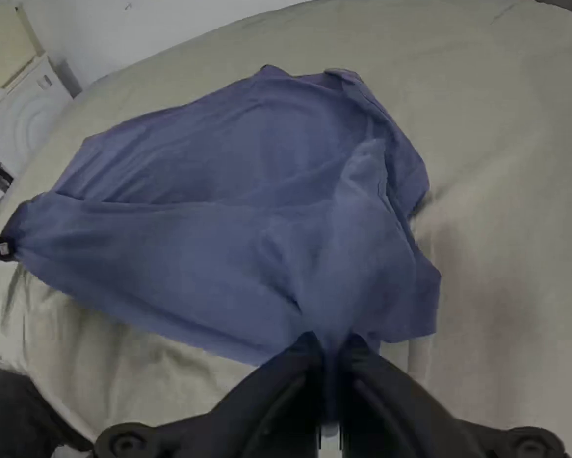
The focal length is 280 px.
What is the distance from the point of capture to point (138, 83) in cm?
69.4

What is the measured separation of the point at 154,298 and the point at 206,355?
67 millimetres

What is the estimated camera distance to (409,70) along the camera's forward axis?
296 millimetres

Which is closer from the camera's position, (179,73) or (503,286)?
(503,286)

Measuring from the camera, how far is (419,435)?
0.05m

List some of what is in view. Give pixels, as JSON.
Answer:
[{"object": "shirt", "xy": [233, 214]}]

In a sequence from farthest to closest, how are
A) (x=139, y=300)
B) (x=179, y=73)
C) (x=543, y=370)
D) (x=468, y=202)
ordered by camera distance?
(x=179, y=73), (x=139, y=300), (x=468, y=202), (x=543, y=370)

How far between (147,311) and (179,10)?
1.20 meters

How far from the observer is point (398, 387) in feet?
0.22

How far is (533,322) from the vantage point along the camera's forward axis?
4.92 inches

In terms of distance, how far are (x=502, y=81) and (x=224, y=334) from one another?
39.7 cm

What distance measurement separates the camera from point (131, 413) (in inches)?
7.84

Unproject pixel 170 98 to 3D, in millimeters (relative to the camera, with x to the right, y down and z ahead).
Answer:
(-236, -249, 487)

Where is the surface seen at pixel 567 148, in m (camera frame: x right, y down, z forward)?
(0.264, -0.075, 0.163)

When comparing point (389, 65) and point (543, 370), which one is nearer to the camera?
point (543, 370)

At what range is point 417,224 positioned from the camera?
0.627ft

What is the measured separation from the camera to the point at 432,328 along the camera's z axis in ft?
0.49

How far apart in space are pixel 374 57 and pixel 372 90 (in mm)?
101
